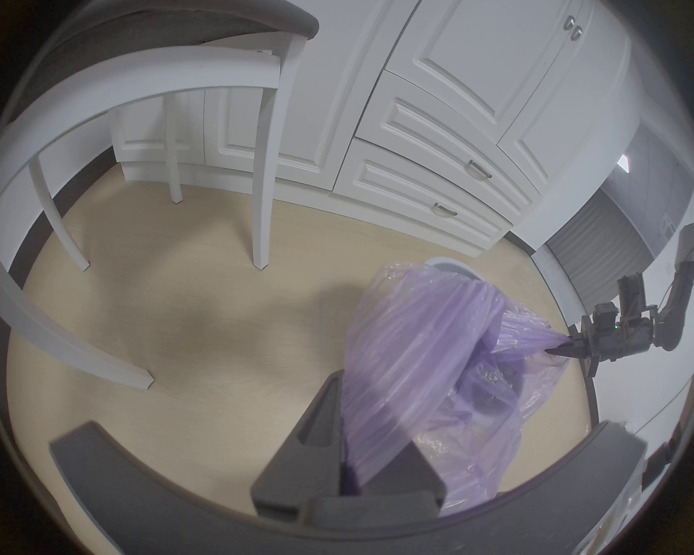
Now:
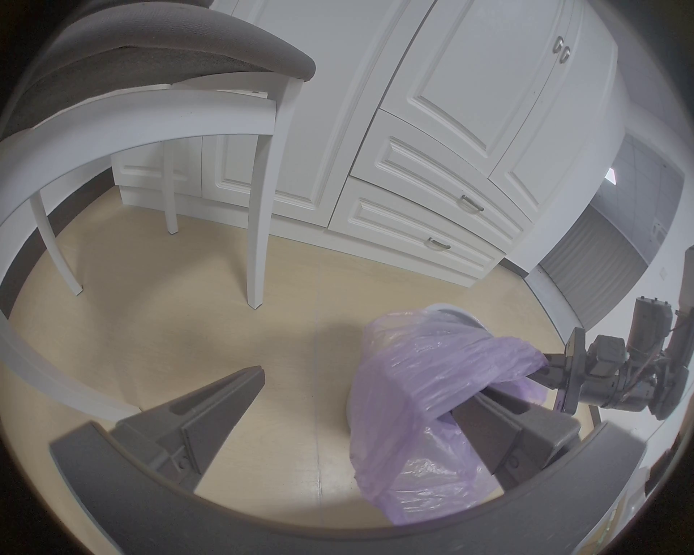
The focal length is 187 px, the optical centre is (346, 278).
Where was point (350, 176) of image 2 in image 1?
[355, 137]
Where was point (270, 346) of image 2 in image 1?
[276, 305]
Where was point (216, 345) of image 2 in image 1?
[223, 305]
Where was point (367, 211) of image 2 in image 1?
[372, 173]
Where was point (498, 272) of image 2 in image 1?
[505, 247]
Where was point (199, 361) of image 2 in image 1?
[206, 321]
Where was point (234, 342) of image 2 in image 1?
[241, 301]
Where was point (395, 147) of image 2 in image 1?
[401, 109]
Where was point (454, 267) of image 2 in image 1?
[461, 235]
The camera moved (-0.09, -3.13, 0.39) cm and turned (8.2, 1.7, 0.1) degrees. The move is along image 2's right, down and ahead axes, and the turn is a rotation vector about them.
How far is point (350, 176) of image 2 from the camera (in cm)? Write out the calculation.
In image 1: (355, 137)
Lens distortion: too large to triangulate
Depth ≈ 46.2 cm
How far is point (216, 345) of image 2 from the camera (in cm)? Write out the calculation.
In image 1: (223, 305)
Lens distortion: too large to triangulate
Depth ≈ 31.2 cm
